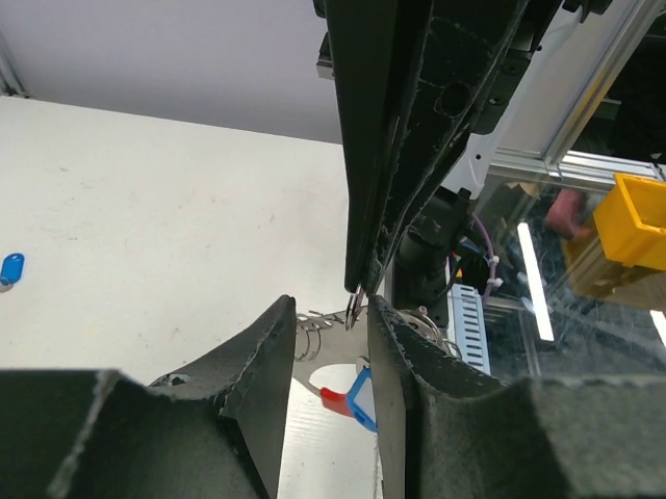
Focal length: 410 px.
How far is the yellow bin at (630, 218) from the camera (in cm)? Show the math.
Real size ≈ 13.4 cm
Opposite edges: (629, 176), (629, 266)
Apparent size = 266 - 176 = 90 px
Distance = focal length × real size / apparent size = 410 × 13.4 / 90 = 61.0 cm
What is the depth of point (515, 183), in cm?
70.2
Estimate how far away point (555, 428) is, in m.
0.031
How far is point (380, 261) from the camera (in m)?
0.147
